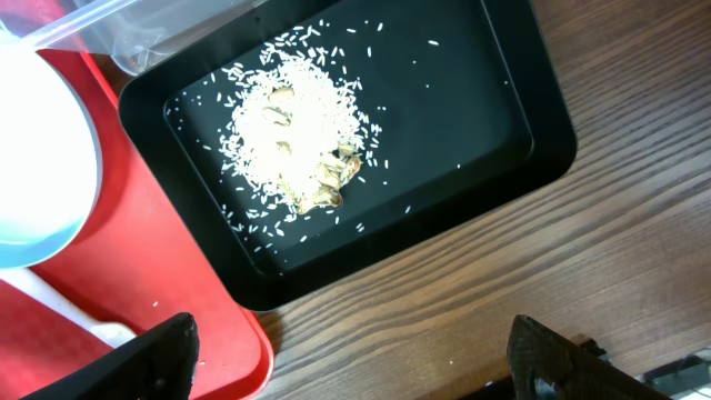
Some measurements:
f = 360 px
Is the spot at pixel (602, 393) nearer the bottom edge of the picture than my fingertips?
Yep.
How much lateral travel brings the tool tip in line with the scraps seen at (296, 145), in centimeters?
Maybe 4.3 centimeters to the left.
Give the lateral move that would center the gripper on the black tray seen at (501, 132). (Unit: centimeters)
11.3 centimeters to the right or so.
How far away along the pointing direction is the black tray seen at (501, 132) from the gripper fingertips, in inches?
7.9 inches in the pointing direction.
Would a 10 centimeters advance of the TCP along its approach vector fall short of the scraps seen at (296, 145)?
yep
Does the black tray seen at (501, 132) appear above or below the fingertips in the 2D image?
In the 2D image, the black tray seen at (501, 132) is above the fingertips.
